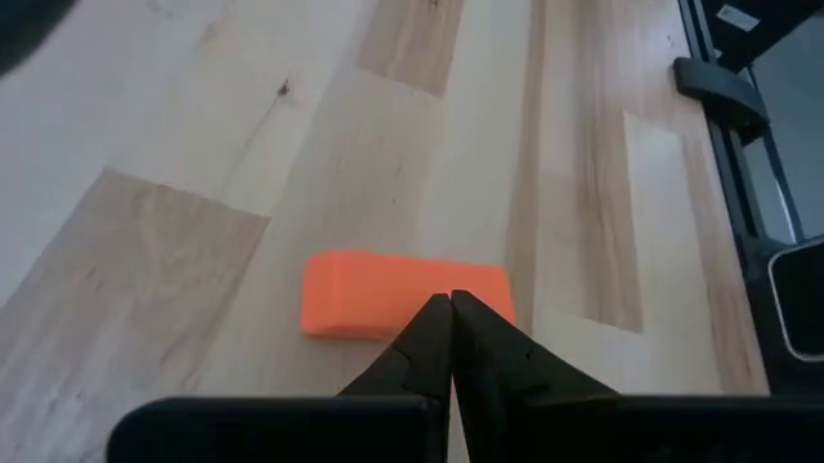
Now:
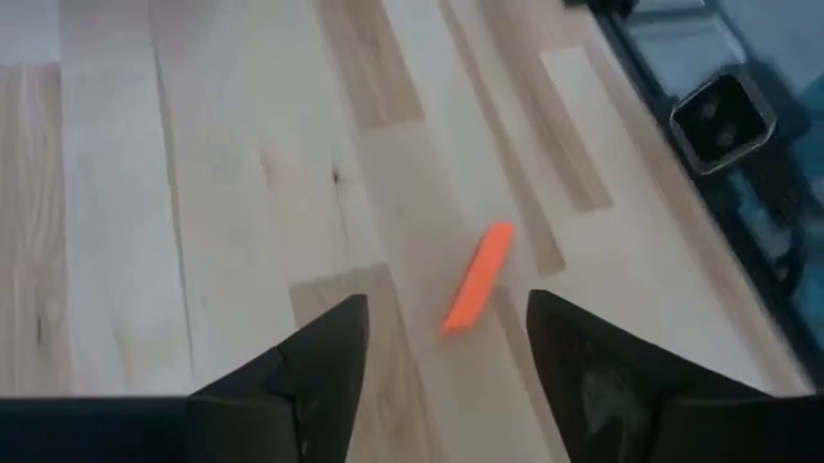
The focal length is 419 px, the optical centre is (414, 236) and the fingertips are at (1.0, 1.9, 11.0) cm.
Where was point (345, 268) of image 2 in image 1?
[207, 193]
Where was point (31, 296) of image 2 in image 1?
out of view
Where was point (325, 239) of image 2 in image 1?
[209, 145]
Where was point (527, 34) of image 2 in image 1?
[618, 86]
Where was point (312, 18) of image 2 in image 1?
out of view
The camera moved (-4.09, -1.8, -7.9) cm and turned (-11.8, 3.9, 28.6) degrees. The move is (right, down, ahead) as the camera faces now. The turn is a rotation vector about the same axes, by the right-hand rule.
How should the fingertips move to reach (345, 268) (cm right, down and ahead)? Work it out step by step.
In image 1: (207, 193)
Lens distortion: small
Without the rotation = (207, 193) rotated by (11.8, -3.9, -28.6) degrees = (151, 223)
Disparity in x = 151 - 345 = -194 px
Pixels from centre = 151 - 414 = -263 px
Depth = (focal length · move right - pixels from centre · move ahead) / disparity = (419 · (-4.09) - (-263) · (-7.9)) / (-194) = (-1713.71 - 2077.7) / (-194) = -3791.41 / (-194) = 19.5 cm
Right of the camera = (x - centre x) · depth / focal length = (345 - 414) · 19.5 / 419 = -3.2 cm
Down from the camera = (y - centre y) · depth / focal length = (268 - 236) · 19.5 / 419 = 1.5 cm
From the fingertips = (right, down, depth) - fingertips = (-3.2, 1.5, 19.5) - (1.0, 1.9, 11.0) = (-4.2, -0.4, 8.5) cm
Would closing now pinch that exact spot? no
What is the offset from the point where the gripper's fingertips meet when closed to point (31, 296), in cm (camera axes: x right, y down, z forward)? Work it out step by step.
In image 1: out of view, so can't triangulate
Estimated depth ≈ 16.8 cm
Right of the camera ≈ -15.6 cm
Down from the camera ≈ 2.5 cm
From the fingertips = (right, down, depth) - fingertips = (-15.6, 2.5, 16.8) - (1.0, 1.9, 11.0) = (-16.6, 0.6, 5.8) cm
Would closing now pinch that exact spot? no
